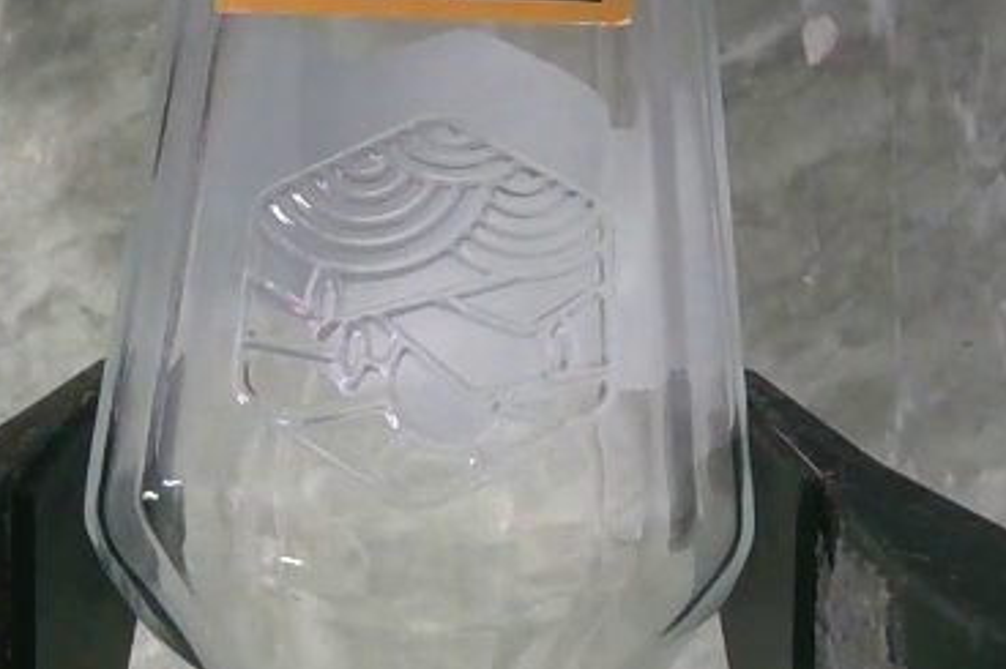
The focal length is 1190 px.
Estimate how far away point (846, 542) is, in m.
0.097
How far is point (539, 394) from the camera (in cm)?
11.6
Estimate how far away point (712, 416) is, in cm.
11.9
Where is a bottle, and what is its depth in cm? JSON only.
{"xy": [416, 498], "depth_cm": 11.3}
